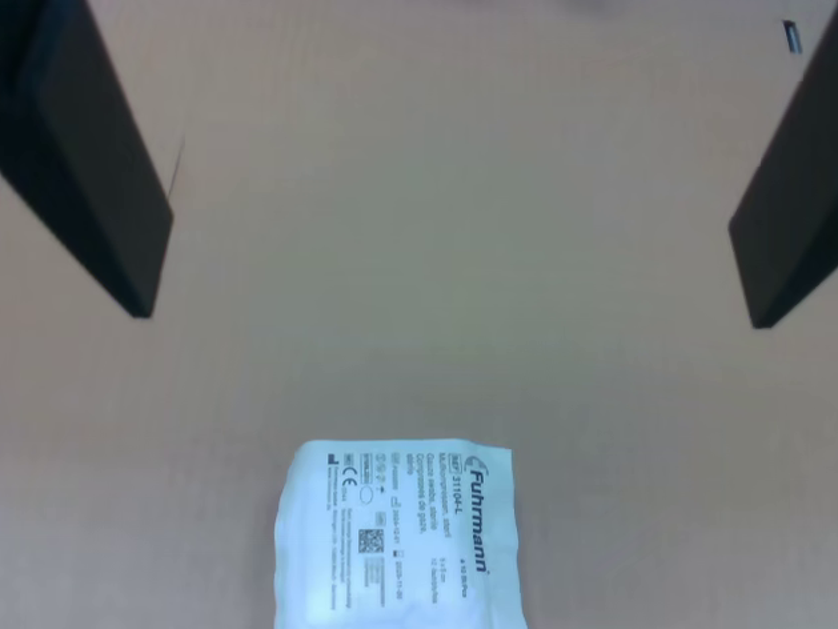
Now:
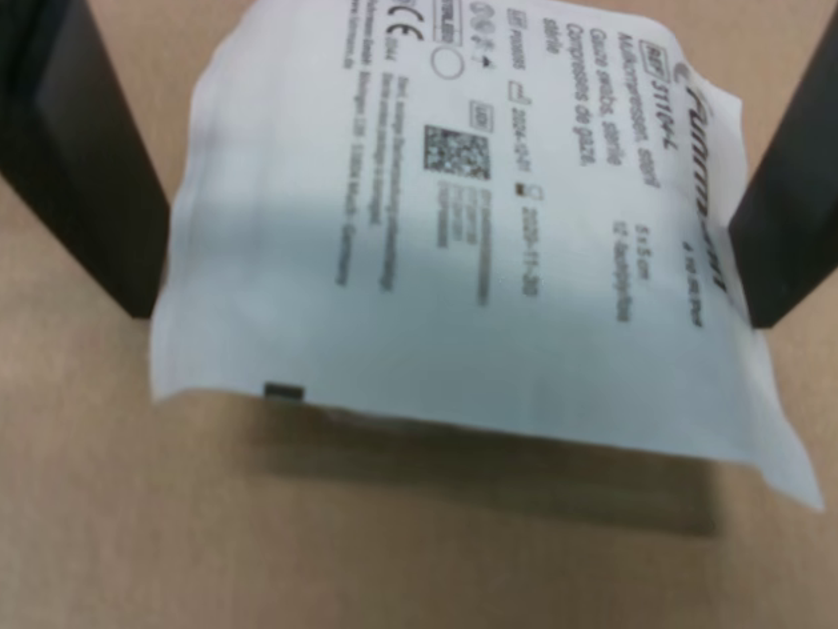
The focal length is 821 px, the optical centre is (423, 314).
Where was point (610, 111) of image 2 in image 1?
[433, 500]
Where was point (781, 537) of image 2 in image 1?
out of view
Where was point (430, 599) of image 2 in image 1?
out of view
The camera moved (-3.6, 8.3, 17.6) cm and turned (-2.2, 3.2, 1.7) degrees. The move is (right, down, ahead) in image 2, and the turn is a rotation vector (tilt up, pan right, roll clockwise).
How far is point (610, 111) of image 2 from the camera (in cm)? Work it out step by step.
Same point in image 1: (433, 500)
Lens distortion: small
With the camera's turn undone = (433, 500) rotated by (2.2, -3.2, -1.7) degrees = (392, 468)
Shift in y = 468 - 111 = 357 px
Pixels from centre = 468 - 314 = 154 px
Depth = (focal length · move down - pixels from centre · move ahead) / shift = (821 · 8.3 - 154 · 17.6) / 357 = (6814.3 - 2710.4) / 357 = 4103.9 / 357 = 11.5 cm
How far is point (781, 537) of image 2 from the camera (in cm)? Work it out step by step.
Same point in image 1: out of view, so can't triangulate
Depth by eye ≈ 11.9 cm
